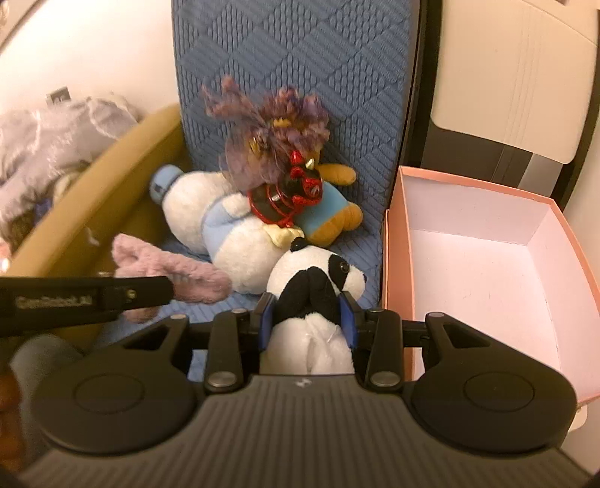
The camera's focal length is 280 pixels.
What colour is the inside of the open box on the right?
Pale pink

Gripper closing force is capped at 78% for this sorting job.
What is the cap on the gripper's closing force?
78%

Please report the distance between the lens and the small panda plush at 319,277.
Close to 13cm.

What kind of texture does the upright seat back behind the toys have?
It has a quilted texture with diamond shapes and ridged lines.

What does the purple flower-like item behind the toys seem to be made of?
It seems to be made of thin, sheer fabric.

